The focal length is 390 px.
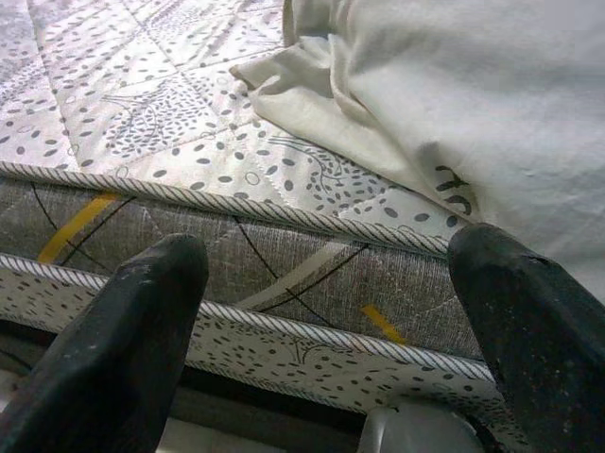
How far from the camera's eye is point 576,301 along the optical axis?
0.202 feet

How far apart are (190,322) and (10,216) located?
0.238 metres

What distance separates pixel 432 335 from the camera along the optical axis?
0.704ft

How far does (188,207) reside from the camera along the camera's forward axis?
0.228 meters

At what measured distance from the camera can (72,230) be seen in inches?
9.83

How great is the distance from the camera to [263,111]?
0.908ft

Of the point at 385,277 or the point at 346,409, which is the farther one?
the point at 346,409

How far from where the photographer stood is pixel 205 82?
316 mm

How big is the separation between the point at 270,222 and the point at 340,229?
0.040 metres

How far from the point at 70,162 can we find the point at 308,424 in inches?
11.34

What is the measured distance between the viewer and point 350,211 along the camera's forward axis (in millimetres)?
218

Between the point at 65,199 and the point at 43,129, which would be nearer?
the point at 65,199

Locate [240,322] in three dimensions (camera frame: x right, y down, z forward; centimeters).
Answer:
(-4.0, 5.9, 23.7)

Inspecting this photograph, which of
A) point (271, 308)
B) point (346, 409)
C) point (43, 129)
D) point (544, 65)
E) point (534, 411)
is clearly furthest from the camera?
point (346, 409)

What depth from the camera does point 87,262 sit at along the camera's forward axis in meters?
0.258

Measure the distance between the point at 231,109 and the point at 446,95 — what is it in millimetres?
164

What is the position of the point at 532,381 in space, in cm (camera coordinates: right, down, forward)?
(3.9, 2.7, 6.6)

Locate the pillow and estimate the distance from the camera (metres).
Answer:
(474, 103), 0.171 metres
